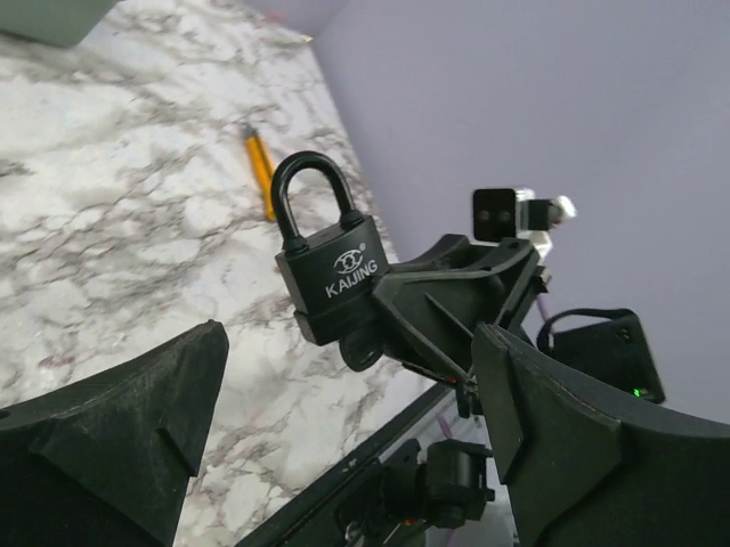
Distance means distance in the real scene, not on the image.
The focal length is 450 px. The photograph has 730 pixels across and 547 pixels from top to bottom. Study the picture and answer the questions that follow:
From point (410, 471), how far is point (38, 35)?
0.619 meters

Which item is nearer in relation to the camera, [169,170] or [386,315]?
[386,315]

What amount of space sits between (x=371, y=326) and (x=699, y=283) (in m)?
0.597

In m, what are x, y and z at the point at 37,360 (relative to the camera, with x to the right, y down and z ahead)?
(-0.256, 0.063, 0.341)

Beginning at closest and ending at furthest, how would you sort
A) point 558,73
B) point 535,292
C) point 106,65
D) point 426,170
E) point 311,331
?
point 311,331 → point 535,292 → point 106,65 → point 558,73 → point 426,170

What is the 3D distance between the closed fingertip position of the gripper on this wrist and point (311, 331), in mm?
70

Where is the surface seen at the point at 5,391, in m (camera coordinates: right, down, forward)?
(-0.263, 0.081, 0.320)

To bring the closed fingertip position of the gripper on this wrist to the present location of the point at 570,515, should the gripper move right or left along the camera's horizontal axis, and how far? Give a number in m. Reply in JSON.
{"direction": "right", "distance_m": 0.043}

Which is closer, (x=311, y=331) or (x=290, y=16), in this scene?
(x=311, y=331)

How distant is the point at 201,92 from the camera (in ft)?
1.937

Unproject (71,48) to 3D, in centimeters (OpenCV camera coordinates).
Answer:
(-31.1, -24.1, 46.2)

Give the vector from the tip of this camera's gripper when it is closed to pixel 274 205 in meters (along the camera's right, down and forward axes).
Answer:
(-0.036, -0.052, 0.055)

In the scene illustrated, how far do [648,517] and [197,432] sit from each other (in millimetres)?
107

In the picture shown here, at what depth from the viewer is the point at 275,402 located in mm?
502

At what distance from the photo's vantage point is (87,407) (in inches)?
3.11

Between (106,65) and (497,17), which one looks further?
(497,17)

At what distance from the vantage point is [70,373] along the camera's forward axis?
1.167ft

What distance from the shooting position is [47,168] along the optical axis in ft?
1.310

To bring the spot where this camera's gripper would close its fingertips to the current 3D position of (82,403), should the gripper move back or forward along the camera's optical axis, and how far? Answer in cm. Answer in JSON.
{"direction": "back", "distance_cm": 6.8}

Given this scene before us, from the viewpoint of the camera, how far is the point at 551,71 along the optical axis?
2.240 ft

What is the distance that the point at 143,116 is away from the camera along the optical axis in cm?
50.1

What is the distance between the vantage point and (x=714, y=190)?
1.955ft

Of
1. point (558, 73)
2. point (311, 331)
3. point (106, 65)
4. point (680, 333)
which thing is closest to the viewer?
point (311, 331)

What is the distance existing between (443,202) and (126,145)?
51.2 cm

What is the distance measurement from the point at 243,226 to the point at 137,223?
13.6cm

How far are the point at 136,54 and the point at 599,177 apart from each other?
2.130 ft

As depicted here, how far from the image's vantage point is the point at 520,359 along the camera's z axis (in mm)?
108
